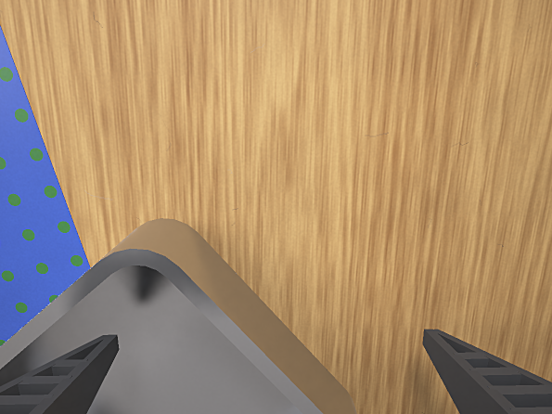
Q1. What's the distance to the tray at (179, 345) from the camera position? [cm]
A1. About 13.0 centimeters.

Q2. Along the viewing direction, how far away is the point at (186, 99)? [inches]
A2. About 4.5 inches.

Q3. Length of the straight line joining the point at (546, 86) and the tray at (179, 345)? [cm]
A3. About 14.4 centimeters.

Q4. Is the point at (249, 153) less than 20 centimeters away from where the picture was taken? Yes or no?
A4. Yes.

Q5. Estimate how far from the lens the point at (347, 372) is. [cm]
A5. About 13.8 centimeters.

